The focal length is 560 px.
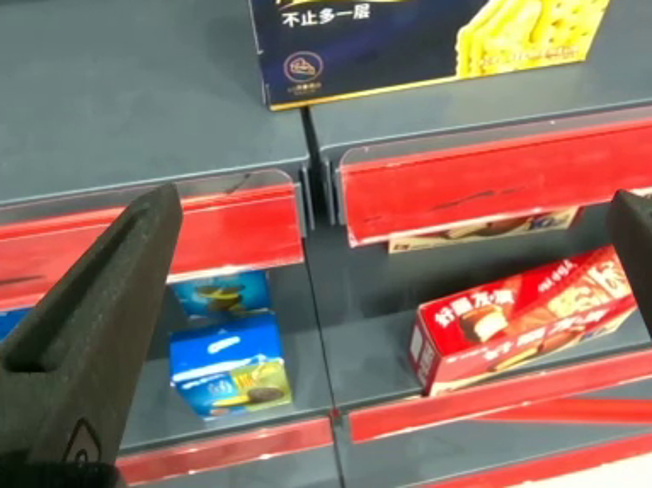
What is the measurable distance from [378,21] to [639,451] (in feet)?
2.394

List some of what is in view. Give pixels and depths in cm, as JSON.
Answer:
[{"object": "dark box", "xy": [431, 2], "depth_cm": 22.5}]

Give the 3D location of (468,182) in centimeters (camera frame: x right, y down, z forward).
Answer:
(6.8, -2.9, 25.7)

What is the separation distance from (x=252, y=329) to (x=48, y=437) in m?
0.444

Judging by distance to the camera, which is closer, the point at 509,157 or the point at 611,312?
the point at 509,157

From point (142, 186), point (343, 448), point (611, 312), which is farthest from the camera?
point (343, 448)

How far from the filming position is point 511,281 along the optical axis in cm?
53.1

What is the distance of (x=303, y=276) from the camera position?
2.199 feet

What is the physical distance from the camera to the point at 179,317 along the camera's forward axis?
0.637 meters

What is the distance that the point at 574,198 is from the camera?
0.269 metres

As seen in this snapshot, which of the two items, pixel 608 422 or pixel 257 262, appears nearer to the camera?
pixel 257 262

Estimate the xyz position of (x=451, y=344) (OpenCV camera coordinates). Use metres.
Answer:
(0.117, 0.093, 0.510)

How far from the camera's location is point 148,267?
0.344 ft

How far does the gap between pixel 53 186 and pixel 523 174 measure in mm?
211

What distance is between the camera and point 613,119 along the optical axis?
0.251m

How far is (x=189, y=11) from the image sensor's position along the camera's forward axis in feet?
0.984

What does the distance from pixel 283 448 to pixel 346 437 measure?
0.075 m

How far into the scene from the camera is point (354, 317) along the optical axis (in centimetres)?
64.1
